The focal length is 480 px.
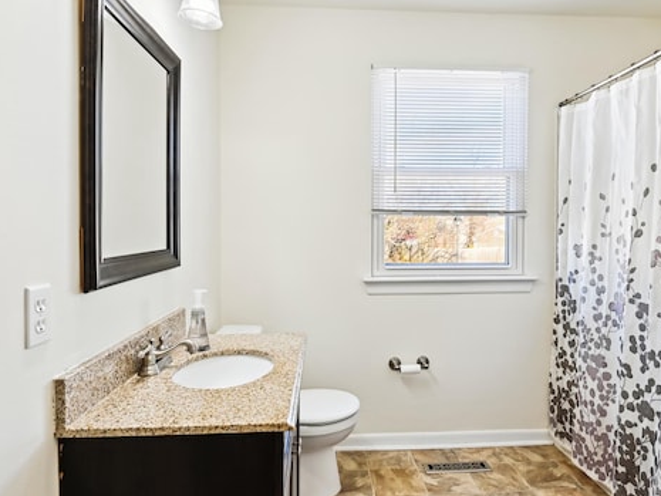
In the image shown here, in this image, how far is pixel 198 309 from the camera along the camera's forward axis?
177 centimetres

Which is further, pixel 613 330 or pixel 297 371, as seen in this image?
pixel 613 330

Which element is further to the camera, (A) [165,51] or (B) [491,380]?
(B) [491,380]

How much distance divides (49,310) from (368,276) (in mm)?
1841

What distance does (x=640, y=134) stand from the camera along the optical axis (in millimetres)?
1922

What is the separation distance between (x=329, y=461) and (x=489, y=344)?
1148mm

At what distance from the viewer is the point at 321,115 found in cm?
267

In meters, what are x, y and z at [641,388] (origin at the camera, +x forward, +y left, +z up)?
(1.92, -1.32, -0.59)

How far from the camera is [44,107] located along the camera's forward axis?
1.03 m

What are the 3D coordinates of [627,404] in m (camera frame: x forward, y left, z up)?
(2.00, -1.31, -0.69)

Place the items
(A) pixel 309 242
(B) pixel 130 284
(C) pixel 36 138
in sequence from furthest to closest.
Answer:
(A) pixel 309 242 > (B) pixel 130 284 > (C) pixel 36 138

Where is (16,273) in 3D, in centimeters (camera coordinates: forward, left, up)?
(95, 60, -5)

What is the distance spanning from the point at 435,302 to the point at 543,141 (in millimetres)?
1127

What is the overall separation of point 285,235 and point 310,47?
41.3 inches

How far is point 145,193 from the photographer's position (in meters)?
1.60

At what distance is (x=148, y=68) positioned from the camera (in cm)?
162

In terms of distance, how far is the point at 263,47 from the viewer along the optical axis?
2.67 metres

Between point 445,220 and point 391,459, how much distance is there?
1.37m

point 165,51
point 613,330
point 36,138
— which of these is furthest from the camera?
point 613,330

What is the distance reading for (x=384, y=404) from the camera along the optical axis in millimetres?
2710

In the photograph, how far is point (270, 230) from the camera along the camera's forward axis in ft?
8.81

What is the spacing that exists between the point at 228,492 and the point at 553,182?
7.96 feet

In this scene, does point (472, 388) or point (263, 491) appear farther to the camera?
point (472, 388)
